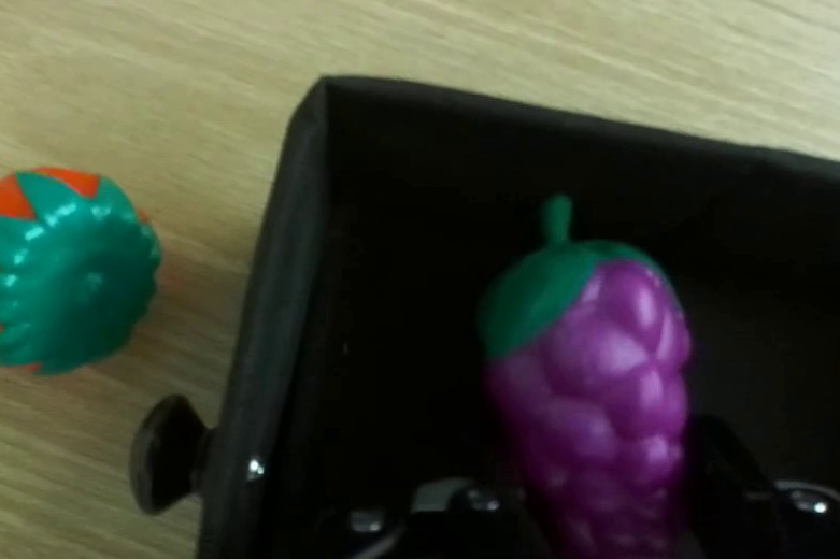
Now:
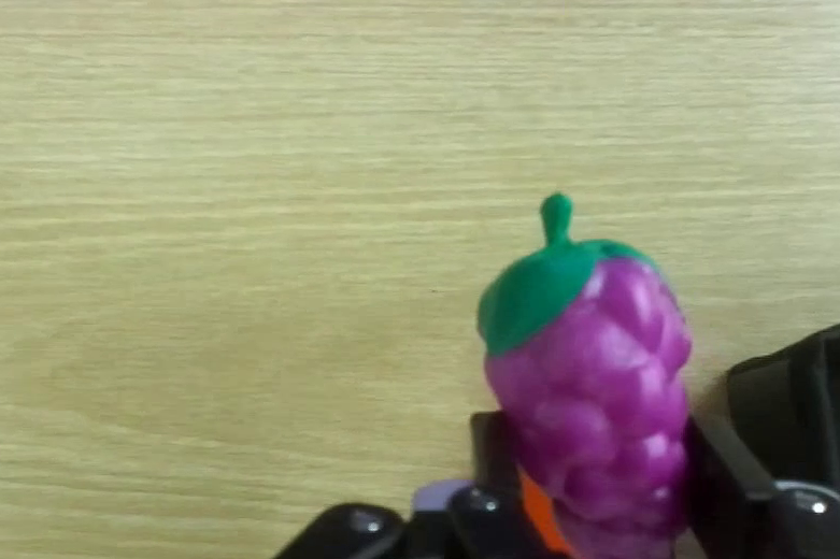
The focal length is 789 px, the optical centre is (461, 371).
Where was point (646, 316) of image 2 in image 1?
moved
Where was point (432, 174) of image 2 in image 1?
out of view
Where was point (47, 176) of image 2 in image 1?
out of view
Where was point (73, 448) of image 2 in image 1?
out of view
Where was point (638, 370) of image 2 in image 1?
moved
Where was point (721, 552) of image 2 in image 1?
on the gripper
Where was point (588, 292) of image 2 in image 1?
moved
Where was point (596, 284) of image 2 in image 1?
moved
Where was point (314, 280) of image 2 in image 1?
out of view
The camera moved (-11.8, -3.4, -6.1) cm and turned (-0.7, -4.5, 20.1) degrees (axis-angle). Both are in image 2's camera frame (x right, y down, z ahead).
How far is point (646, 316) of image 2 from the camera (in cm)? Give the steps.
Match in image 1: it moved, so can't triangulate
Estimated depth ≈ 15.2 cm
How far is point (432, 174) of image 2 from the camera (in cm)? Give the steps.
Match in image 1: out of view, so can't triangulate
Estimated depth ≈ 27.1 cm
